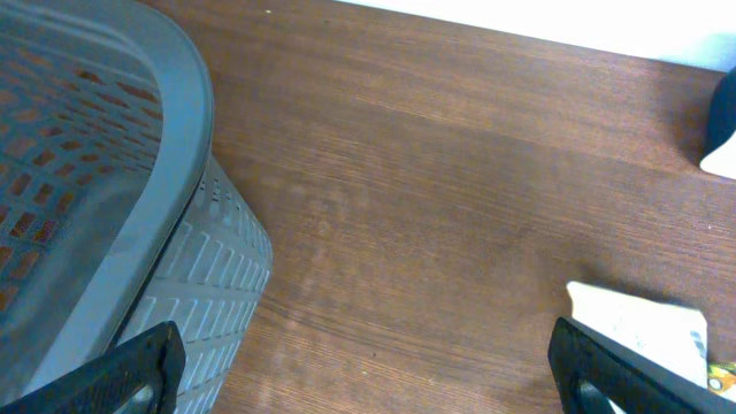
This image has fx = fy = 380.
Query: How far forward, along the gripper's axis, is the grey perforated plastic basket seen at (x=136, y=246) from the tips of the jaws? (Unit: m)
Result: 0.042 m in the pointing direction.
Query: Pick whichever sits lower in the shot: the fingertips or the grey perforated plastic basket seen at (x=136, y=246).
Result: The fingertips are lower in the shot.
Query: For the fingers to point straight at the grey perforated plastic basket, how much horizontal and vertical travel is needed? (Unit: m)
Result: Move the gripper 0.082 m left and 0.002 m up.
